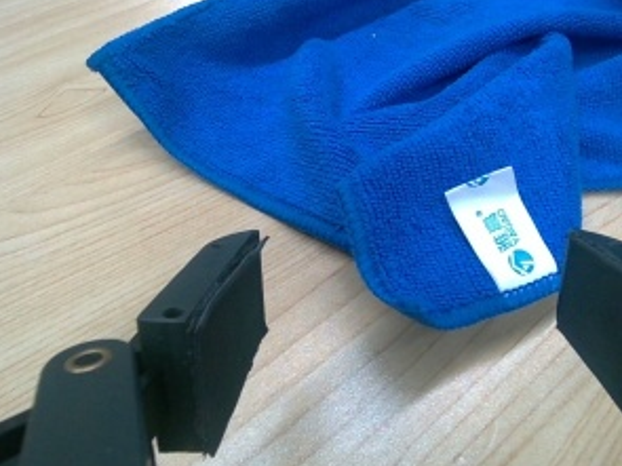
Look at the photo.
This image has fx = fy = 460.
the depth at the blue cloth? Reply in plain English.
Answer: Relative to the camera, the blue cloth sits at a depth of 202 millimeters.
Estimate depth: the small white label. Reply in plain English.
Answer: Measured from the camera, the small white label is 152 millimeters away.
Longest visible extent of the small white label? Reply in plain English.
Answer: At full length, the small white label measures close to 37 millimeters.
